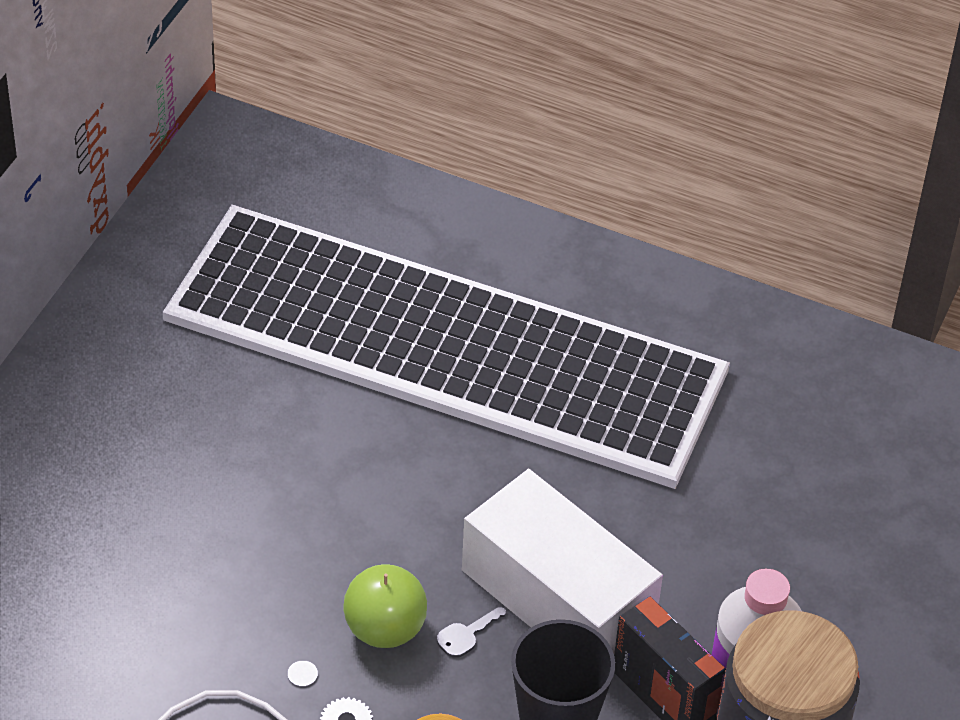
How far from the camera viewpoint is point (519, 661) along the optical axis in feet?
6.336

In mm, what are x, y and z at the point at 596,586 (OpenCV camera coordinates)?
(83, 162, 1982)

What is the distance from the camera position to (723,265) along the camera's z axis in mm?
3316

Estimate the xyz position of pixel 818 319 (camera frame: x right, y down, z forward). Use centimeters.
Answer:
(27.4, -3.3, 224.5)

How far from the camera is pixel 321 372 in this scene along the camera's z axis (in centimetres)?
218.7

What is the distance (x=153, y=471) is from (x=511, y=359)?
29.6cm

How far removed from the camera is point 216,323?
220.1 centimetres

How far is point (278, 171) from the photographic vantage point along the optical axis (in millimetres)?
2333

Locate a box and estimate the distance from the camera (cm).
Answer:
(667, 665), 193.7 cm

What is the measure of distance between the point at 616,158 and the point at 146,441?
1.394 meters

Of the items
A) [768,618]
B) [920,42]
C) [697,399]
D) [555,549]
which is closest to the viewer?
[768,618]

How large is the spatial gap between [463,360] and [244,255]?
208 mm

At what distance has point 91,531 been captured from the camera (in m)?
2.079

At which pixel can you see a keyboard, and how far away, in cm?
(451,344), 219.1 cm

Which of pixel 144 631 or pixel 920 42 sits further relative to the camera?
pixel 920 42

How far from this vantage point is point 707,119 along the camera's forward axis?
3.479 m

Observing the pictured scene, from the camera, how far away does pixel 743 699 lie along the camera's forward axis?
1840mm

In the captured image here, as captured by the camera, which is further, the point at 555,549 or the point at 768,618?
the point at 555,549

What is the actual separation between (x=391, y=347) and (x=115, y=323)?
224 mm
